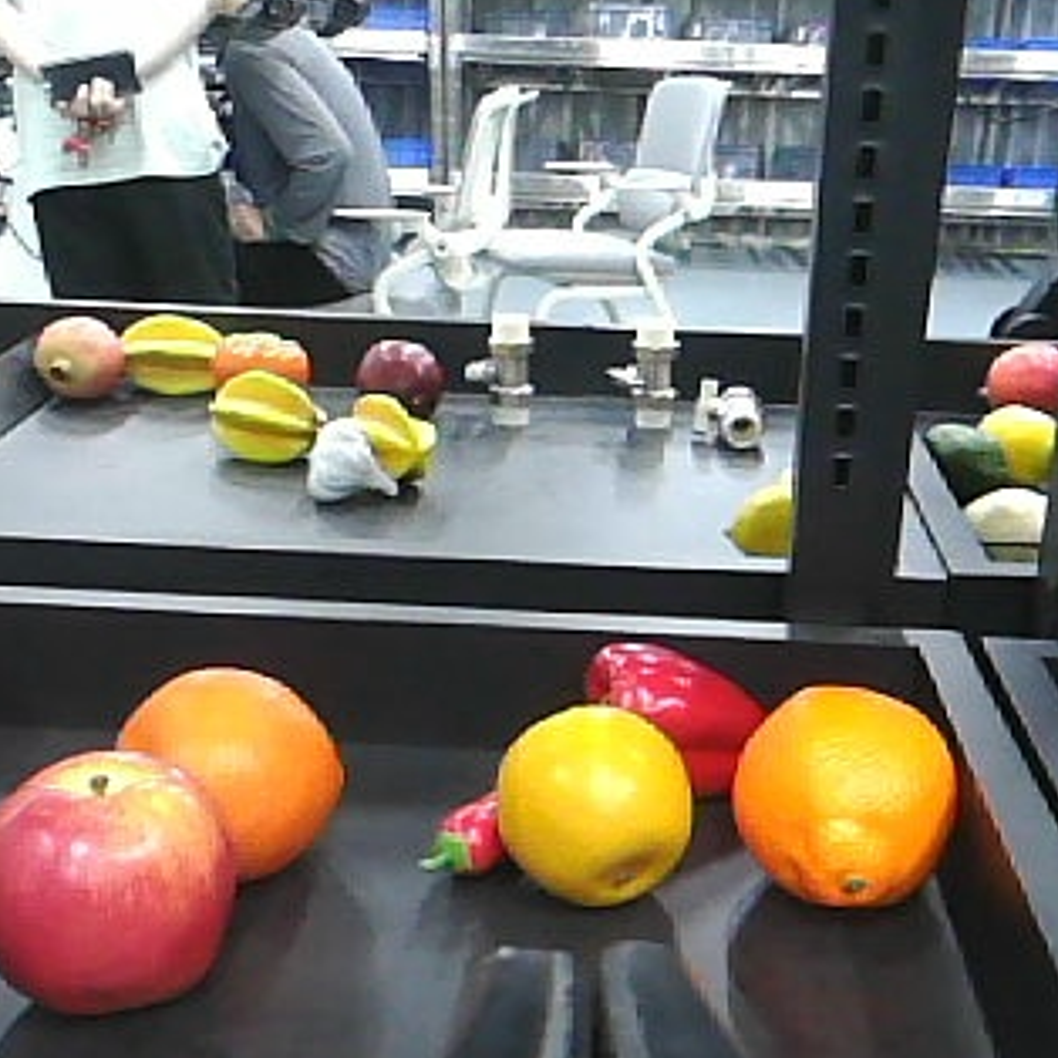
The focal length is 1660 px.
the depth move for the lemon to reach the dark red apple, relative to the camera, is farther
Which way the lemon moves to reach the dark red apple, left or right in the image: left.
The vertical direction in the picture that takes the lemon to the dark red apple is up.
